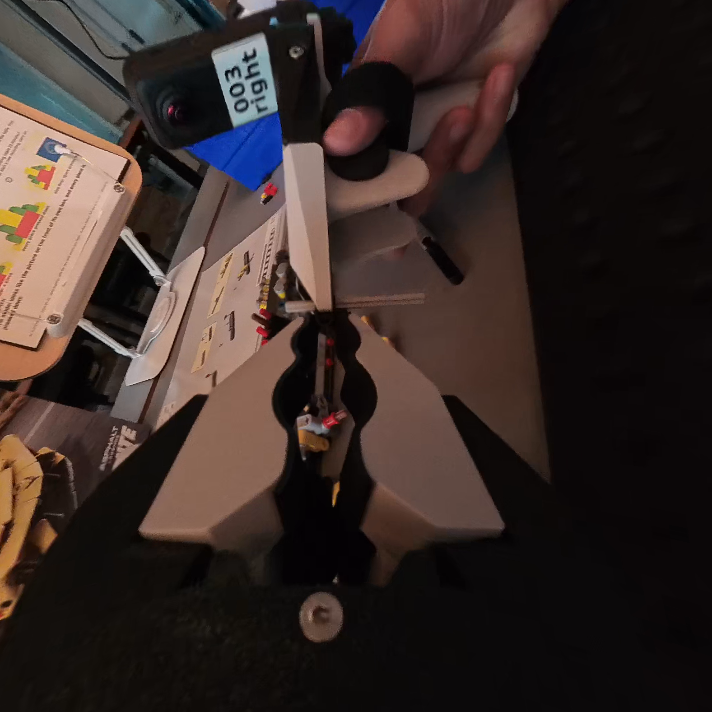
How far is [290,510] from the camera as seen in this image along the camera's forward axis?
6.9cm

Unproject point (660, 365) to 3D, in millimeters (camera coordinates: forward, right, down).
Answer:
(114, 88, 3)

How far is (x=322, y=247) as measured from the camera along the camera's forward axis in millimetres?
139

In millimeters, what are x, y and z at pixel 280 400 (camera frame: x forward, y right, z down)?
(93, -20, 12)

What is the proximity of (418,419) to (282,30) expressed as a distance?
16.0cm

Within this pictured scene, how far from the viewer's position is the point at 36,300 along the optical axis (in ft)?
1.27

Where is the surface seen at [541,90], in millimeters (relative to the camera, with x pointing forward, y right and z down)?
(195, 92, -133)

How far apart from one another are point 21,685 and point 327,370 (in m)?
0.20

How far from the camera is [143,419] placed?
456 mm

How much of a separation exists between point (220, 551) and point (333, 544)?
0.469 feet

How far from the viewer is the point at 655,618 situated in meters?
0.10

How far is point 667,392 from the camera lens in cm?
11.0

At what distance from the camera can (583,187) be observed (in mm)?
155

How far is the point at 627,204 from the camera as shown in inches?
5.52

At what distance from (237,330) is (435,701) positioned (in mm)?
351

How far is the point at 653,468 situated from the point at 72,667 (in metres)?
0.13

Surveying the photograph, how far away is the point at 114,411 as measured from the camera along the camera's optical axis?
559 millimetres

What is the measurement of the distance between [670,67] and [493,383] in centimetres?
13.5
